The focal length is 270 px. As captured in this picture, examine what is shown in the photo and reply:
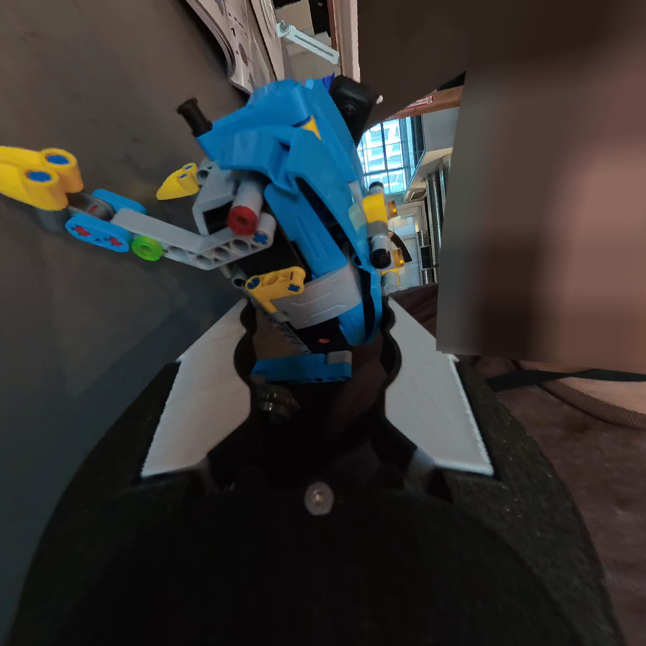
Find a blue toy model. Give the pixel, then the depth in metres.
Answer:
(293, 195), 0.078 metres

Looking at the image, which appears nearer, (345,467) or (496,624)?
(496,624)

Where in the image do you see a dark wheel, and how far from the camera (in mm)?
(276,398), 151 mm

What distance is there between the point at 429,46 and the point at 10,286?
70.9 centimetres

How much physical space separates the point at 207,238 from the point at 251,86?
0.960ft

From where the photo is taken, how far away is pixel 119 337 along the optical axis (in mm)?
108

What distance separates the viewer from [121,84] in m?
0.12

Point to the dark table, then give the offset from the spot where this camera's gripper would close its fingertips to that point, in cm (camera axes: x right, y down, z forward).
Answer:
(70,70), offset (-9.4, -8.0, -5.2)

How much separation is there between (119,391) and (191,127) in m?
0.10

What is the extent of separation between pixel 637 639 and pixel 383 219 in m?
0.27

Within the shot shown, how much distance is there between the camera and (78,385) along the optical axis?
0.09 metres

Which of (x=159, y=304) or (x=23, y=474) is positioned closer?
(x=23, y=474)

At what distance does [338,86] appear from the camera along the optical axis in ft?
0.81

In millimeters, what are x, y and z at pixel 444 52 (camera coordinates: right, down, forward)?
(236, -523, 524)

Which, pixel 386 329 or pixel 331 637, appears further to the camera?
pixel 386 329

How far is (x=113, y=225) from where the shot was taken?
81mm

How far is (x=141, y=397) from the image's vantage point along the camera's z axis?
7.7cm

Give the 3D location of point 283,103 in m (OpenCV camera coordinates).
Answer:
(-0.011, -0.061, 0.075)

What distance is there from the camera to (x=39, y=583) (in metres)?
0.04

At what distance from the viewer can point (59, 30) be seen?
9.9 cm

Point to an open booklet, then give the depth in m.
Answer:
[241,42], 0.267 m
